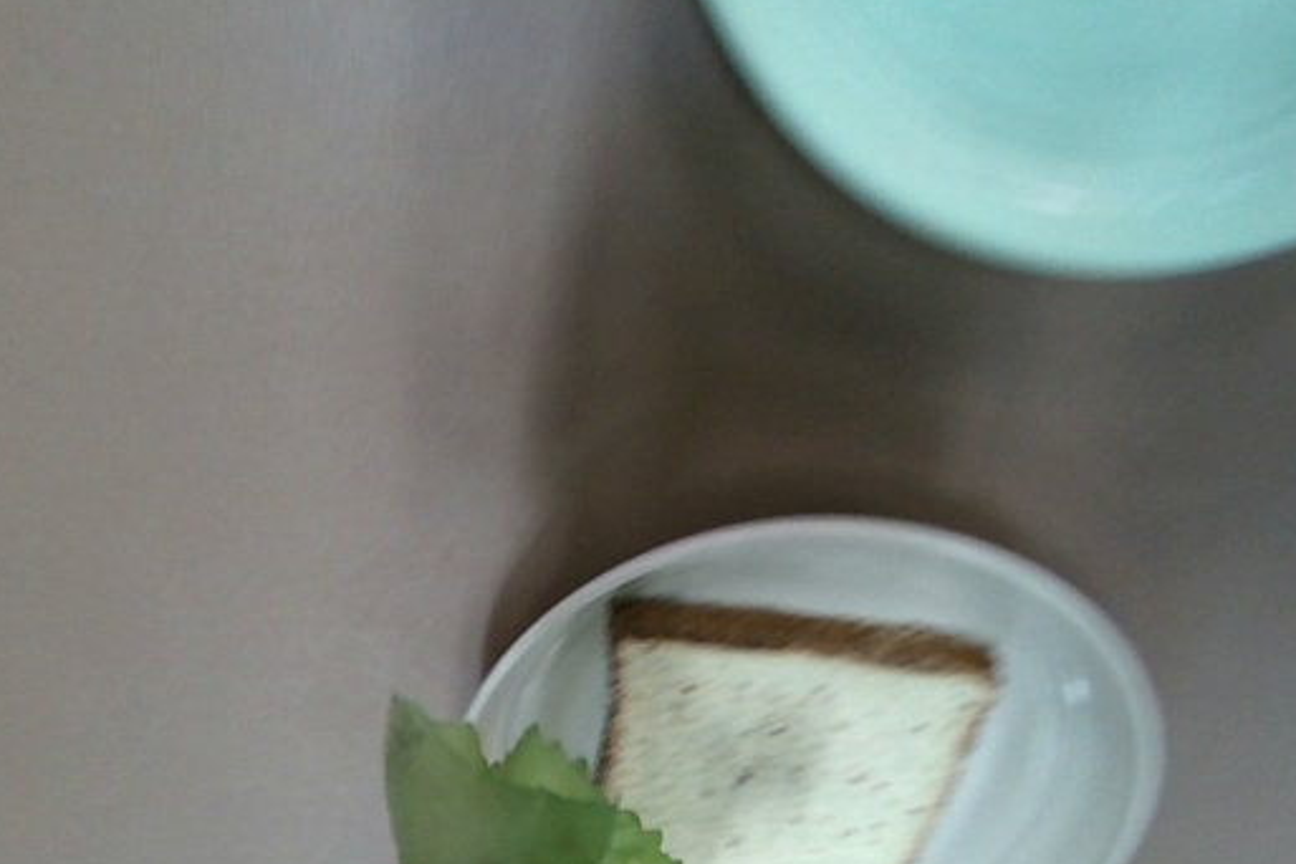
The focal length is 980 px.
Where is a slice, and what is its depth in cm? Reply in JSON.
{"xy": [789, 746], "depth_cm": 27.9}
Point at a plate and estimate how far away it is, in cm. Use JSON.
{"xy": [1047, 814], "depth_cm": 29.6}
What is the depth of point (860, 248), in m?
0.222
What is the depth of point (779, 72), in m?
0.184
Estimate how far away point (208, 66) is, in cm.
21.0
